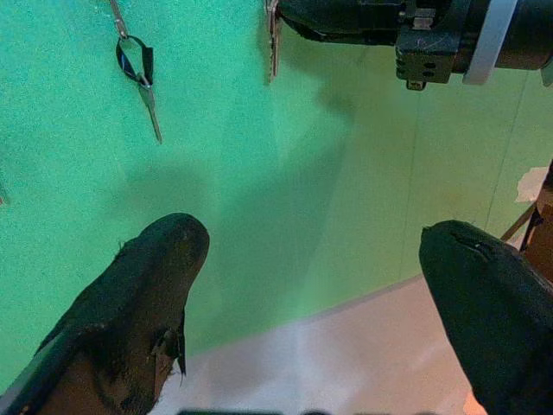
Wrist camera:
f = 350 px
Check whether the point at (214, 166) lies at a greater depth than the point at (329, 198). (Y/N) N
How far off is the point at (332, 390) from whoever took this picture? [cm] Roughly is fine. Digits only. 45
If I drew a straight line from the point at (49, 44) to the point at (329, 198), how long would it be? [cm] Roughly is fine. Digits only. 21
